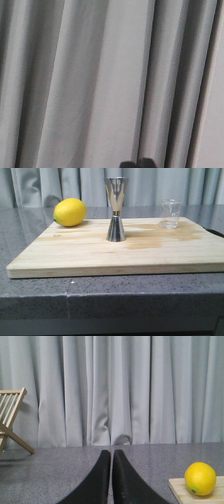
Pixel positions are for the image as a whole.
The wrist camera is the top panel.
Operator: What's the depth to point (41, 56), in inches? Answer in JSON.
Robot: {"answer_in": 31.8}
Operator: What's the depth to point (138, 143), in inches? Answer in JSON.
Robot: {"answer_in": 30.7}
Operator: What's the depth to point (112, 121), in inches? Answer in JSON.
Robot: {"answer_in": 30.8}
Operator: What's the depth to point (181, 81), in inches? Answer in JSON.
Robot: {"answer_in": 31.3}
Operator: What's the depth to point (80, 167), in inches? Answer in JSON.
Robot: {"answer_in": 31.4}
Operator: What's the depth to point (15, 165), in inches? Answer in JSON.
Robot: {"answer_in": 31.3}
